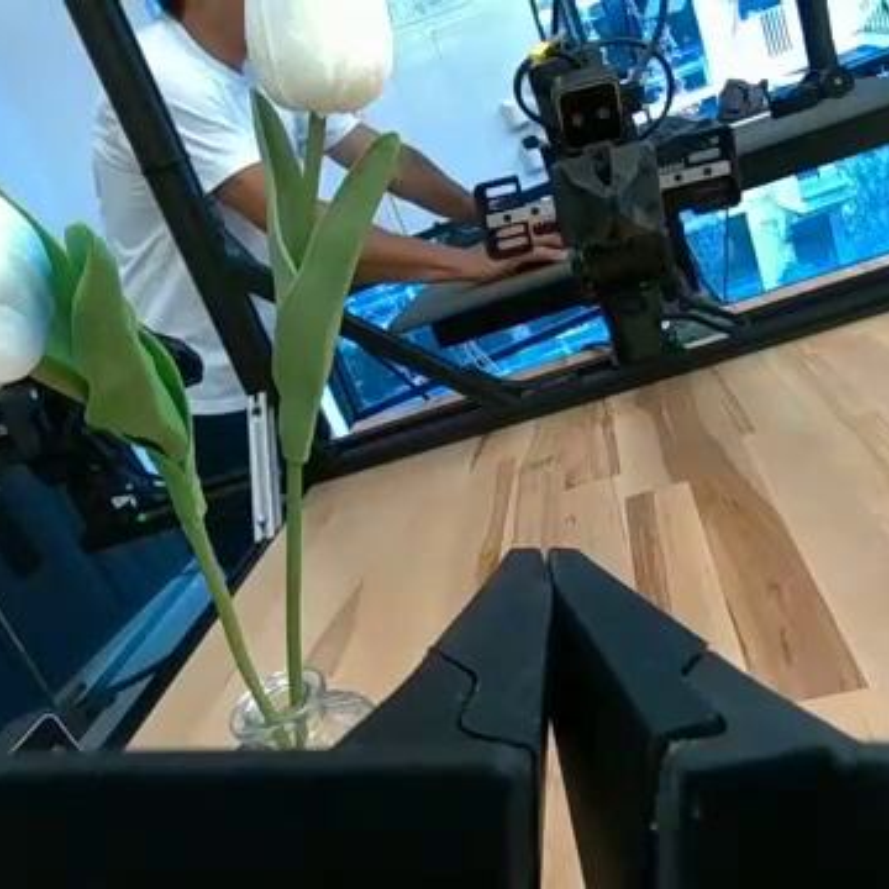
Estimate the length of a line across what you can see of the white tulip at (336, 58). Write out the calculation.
Actual size ≈ 3.5 cm
Endpoints: (250, 58), (391, 58)
Size in the image = 391 − 250 = 141 px
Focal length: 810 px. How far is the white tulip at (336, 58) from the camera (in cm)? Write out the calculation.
Depth = focal length × actual size / size in the image = 810 × 3.5 / 141 = 20.1 cm
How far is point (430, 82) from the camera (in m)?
3.075
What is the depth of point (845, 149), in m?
1.019
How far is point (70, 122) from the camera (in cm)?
294.2
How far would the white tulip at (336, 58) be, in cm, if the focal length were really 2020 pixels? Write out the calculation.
Depth = focal length × actual size / size in the image = 2020 × 3.5 / 141 = 50.1 cm
